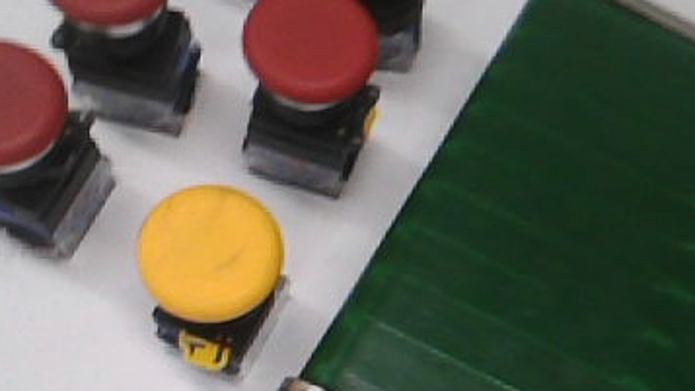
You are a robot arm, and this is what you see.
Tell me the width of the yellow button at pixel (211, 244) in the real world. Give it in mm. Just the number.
37
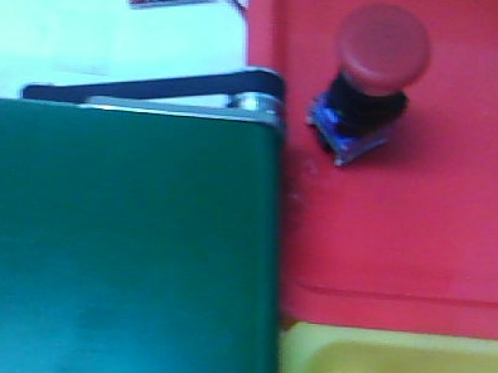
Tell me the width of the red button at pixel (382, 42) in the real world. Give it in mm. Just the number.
37
